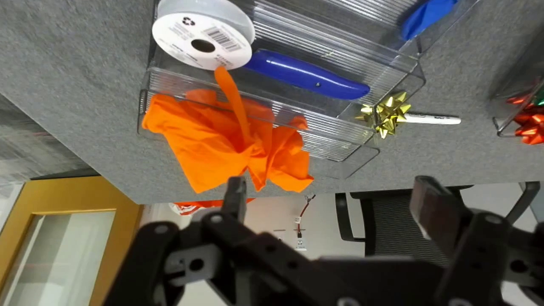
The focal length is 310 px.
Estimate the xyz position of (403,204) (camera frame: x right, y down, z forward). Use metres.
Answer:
(0.543, 0.207, 1.294)

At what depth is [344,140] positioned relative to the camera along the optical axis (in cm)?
38.6

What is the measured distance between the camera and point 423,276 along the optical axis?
88mm

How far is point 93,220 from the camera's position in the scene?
2490 mm

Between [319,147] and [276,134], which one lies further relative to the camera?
[319,147]

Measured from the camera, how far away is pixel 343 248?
1.862m

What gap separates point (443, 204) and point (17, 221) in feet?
10.182

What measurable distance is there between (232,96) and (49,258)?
9.272 ft

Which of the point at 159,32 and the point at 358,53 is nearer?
the point at 159,32

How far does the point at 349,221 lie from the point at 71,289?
7.312ft

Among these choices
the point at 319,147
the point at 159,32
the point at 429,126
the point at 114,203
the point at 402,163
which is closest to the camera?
the point at 159,32

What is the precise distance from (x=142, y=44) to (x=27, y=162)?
2.417 metres

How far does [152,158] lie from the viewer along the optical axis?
0.565m

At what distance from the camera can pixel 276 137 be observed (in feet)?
1.110

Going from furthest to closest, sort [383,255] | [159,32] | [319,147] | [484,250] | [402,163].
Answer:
[383,255]
[402,163]
[319,147]
[159,32]
[484,250]

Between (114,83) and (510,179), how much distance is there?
0.691 metres

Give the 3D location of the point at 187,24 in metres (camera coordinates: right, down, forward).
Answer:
(-0.068, -0.104, 0.249)

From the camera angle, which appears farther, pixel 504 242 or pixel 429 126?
pixel 429 126

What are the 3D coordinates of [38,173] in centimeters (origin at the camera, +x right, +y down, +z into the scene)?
(-174.5, 14.0, 232.6)

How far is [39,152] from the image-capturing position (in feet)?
6.827

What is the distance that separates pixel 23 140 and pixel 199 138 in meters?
2.222

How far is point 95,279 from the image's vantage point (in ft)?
7.174

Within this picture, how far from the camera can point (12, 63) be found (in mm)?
382
